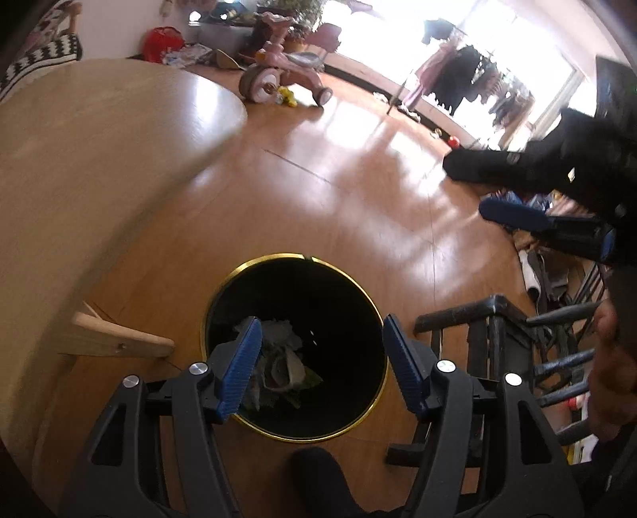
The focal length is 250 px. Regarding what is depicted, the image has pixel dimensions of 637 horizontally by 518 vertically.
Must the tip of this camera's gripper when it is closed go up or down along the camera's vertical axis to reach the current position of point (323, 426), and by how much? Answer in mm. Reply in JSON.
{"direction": "down", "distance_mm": 194}

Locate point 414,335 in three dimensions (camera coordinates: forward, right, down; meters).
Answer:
(0.686, 0.290, 0.236)

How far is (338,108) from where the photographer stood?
5.098 ft

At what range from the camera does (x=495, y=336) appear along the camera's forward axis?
0.451 m

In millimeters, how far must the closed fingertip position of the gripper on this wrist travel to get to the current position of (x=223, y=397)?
73

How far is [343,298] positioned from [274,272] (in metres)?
0.114

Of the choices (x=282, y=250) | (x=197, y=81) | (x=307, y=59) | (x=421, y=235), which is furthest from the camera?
(x=307, y=59)

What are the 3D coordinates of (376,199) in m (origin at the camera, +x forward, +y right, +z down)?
(1.005, 0.240, -0.249)

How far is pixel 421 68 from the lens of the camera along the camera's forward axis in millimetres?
1589

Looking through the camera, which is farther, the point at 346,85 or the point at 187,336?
the point at 346,85

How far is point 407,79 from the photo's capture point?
6.897 ft

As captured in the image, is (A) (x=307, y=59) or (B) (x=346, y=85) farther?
(B) (x=346, y=85)

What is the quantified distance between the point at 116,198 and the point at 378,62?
315.5 cm

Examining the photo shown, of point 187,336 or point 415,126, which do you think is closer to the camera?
point 187,336

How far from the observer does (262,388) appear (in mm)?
411

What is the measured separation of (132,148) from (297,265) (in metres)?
0.265

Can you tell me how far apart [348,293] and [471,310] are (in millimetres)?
389

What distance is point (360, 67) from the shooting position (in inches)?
88.31

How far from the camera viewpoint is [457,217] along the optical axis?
1.311 metres

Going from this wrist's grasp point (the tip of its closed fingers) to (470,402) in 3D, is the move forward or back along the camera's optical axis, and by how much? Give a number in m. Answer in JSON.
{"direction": "back", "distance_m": 0.077}

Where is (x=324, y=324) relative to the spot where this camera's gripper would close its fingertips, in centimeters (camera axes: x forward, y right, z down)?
(30.5, 0.9, 8.7)

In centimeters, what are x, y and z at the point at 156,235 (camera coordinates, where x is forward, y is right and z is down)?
(52.8, -42.1, -5.8)

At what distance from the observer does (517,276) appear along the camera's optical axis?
4.419 feet

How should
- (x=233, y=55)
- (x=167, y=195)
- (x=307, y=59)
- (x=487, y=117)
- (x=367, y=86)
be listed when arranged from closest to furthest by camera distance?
(x=167, y=195)
(x=307, y=59)
(x=233, y=55)
(x=487, y=117)
(x=367, y=86)

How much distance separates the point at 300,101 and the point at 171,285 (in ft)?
4.696

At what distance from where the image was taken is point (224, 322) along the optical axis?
31.9 centimetres

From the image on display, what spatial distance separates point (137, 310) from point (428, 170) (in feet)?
5.852
